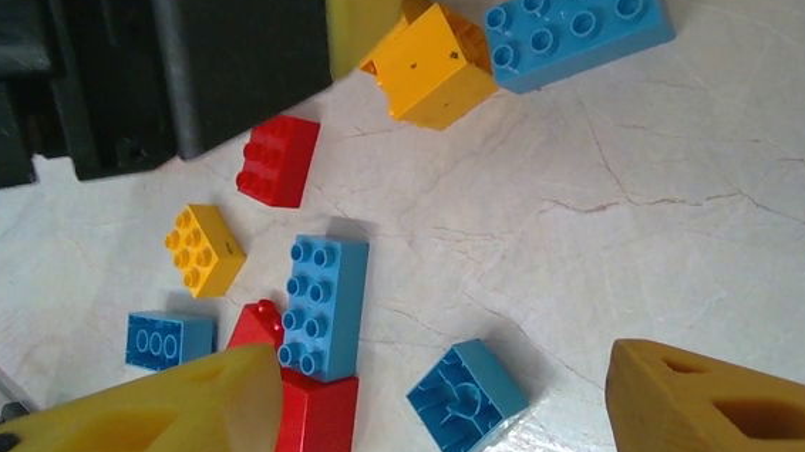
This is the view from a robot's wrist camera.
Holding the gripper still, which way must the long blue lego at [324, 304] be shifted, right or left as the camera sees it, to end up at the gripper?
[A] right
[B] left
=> A
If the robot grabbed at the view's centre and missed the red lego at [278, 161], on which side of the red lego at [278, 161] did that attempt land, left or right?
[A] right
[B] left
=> A
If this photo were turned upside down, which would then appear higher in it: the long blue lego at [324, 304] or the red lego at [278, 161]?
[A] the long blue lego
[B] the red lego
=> A
